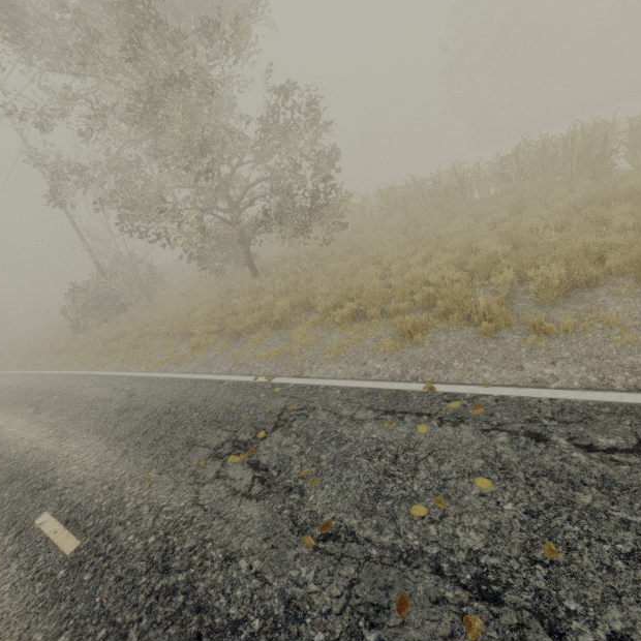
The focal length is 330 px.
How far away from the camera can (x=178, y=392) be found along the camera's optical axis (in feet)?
25.0

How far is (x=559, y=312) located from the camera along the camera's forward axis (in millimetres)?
5368

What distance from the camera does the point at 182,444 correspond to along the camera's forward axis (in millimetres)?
5581

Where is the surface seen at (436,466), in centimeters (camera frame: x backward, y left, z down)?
(-347, -122, 154)

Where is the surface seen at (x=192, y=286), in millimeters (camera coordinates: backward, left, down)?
(-20524, 7905, -2072)

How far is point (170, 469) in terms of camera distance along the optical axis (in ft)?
16.6

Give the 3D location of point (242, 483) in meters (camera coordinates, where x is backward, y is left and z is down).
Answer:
(-4.24, 1.00, 2.09)

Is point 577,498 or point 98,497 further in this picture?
point 98,497

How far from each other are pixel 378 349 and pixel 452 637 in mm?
4475

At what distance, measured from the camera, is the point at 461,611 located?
7.67 feet

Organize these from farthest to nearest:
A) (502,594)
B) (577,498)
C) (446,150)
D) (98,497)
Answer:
(446,150), (98,497), (577,498), (502,594)

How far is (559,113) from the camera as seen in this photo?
29.7 meters

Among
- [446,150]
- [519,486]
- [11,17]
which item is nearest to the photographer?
[519,486]

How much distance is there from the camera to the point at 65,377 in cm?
1268

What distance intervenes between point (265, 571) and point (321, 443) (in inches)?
62.2

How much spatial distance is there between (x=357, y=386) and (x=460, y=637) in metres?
3.34

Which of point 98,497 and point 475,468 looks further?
point 98,497

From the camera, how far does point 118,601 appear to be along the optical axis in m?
3.40

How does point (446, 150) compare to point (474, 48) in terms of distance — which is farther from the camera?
point (446, 150)

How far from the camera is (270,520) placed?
11.8 ft

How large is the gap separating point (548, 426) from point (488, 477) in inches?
35.8
